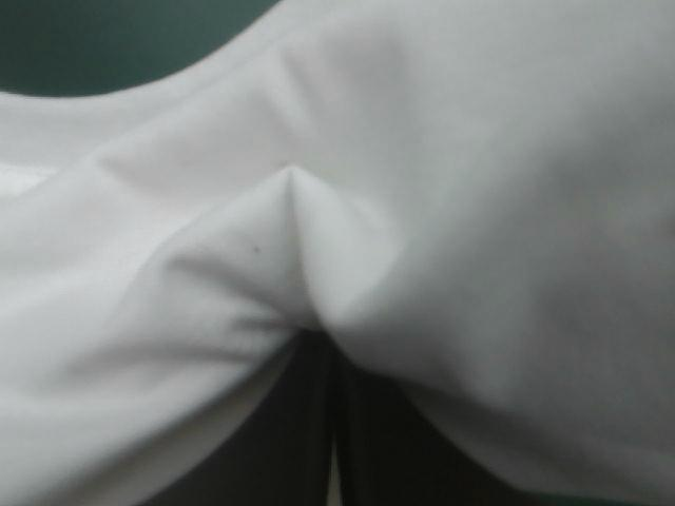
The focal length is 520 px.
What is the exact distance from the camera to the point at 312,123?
120 millimetres

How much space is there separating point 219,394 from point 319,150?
59 millimetres

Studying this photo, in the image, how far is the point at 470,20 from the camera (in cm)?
12.3

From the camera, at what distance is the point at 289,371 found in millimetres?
94

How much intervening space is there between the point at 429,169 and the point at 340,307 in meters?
0.04

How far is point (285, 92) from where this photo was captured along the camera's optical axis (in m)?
0.12

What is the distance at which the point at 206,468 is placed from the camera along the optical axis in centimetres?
6.6

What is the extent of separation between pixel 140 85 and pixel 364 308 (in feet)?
0.24

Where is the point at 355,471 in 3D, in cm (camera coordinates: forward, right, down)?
(6.5, 0.3, 3.1)

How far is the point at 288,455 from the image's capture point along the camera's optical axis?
6.9 cm

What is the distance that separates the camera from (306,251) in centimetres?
11.3

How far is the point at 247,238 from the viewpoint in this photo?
4.44 inches

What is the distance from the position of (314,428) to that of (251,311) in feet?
0.14

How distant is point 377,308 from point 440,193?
30 mm

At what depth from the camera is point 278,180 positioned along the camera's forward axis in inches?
4.64

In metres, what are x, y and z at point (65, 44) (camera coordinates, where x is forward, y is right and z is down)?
(0.121, -0.061, -0.042)

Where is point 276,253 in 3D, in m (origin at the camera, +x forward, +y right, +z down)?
(0.114, -0.012, 0.006)

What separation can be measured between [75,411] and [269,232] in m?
0.06
